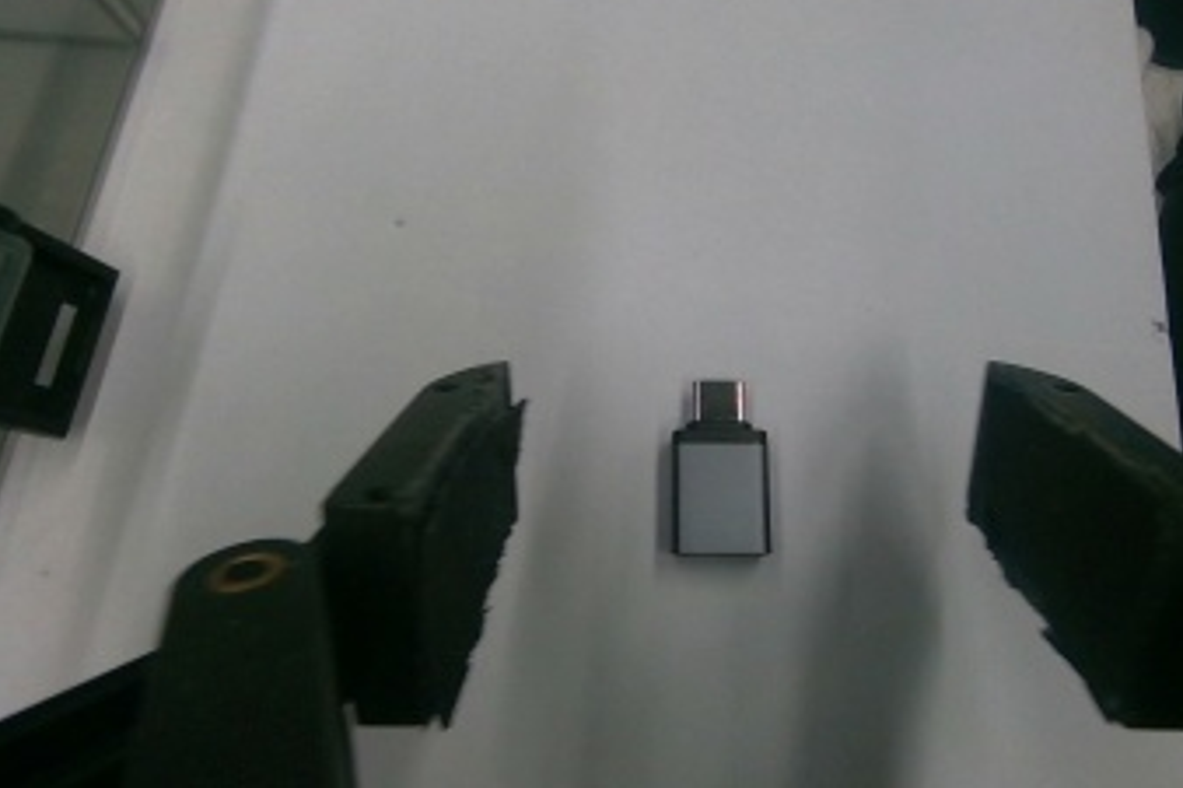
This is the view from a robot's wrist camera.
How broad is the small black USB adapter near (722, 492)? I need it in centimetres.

That'd be about 1.4 cm.

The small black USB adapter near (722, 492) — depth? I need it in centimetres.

Close to 11.3 cm.

